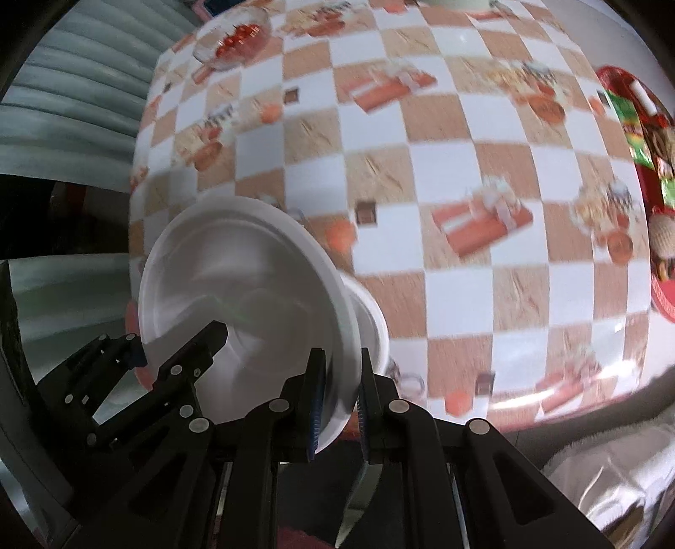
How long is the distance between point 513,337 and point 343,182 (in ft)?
0.735

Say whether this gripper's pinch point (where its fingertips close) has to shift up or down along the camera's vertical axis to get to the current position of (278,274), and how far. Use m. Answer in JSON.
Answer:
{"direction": "up", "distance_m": 0.042}

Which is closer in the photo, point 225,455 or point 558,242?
point 225,455

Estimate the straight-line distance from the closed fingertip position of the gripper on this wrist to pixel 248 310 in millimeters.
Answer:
63

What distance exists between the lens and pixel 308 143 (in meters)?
0.245

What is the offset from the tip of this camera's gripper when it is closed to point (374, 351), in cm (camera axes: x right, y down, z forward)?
(2.5, 1.5, 6.6)

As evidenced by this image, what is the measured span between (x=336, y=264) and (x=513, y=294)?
174mm

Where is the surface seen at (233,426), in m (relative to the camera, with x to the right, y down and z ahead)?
(-0.033, 0.044, 0.067)

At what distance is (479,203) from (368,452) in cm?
22.4

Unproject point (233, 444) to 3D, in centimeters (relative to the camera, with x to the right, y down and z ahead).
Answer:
(-3.1, 4.6, 6.0)

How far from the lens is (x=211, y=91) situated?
0.274m

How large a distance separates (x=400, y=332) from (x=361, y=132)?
202mm

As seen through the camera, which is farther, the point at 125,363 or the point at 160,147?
the point at 160,147

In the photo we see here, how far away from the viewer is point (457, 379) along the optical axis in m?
0.222

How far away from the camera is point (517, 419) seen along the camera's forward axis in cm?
20.3

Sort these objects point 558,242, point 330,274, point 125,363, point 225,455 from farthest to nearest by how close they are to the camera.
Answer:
1. point 558,242
2. point 125,363
3. point 330,274
4. point 225,455

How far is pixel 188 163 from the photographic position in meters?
0.290

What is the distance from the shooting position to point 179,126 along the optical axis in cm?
29.2

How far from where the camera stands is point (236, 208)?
3.85 inches

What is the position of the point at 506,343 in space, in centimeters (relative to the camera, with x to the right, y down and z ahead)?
(15.8, 5.6, 20.8)

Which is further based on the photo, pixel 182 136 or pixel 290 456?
pixel 182 136

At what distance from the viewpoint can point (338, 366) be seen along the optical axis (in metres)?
0.094

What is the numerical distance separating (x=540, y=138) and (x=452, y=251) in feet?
0.559

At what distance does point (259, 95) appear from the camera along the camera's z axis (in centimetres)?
25.5

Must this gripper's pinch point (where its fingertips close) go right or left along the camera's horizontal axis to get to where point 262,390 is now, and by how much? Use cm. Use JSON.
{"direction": "left", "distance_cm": 5.1}

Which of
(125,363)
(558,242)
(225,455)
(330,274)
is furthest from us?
(558,242)

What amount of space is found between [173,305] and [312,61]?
31.5cm
